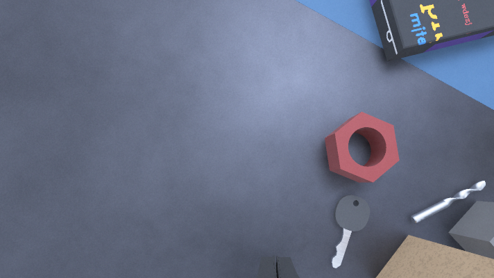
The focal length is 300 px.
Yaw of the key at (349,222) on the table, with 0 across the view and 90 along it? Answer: 70 degrees
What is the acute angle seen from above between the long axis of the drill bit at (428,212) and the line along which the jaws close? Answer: 25 degrees
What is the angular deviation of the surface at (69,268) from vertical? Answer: 90 degrees
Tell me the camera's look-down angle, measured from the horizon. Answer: 81 degrees
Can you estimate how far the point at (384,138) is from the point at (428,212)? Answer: 6.3 centimeters
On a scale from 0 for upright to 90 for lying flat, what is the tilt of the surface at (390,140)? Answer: 90 degrees
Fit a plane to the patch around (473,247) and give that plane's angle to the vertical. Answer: 0 degrees
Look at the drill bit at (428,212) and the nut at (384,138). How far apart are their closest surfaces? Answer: 4.0 centimeters
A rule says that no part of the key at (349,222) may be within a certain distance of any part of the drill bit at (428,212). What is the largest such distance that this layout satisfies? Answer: 3.0 centimeters
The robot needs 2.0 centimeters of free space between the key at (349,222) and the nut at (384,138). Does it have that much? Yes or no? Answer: no
